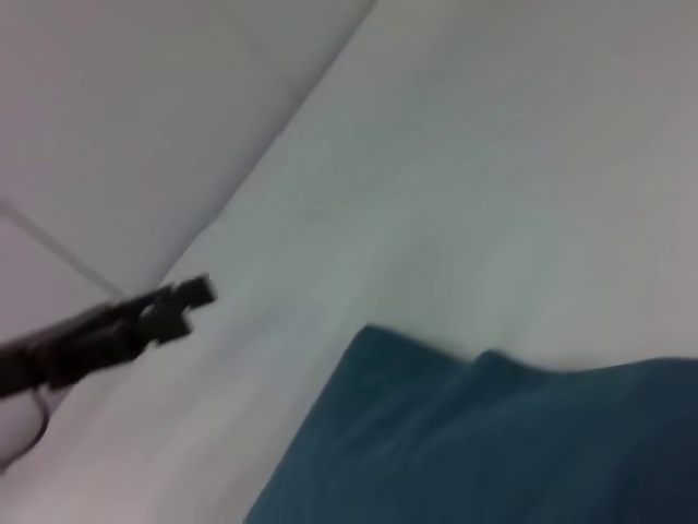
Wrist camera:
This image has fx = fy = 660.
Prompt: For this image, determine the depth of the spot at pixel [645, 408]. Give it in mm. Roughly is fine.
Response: 280

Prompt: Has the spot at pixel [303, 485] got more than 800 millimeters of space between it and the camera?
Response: No.

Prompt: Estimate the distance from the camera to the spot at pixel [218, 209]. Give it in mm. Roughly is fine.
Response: 877

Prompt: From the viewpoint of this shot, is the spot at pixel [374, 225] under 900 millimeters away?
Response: Yes.

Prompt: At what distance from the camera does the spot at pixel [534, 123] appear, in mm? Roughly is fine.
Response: 497

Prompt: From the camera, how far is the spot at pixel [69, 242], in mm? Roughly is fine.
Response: 767

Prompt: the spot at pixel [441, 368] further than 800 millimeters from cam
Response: No.

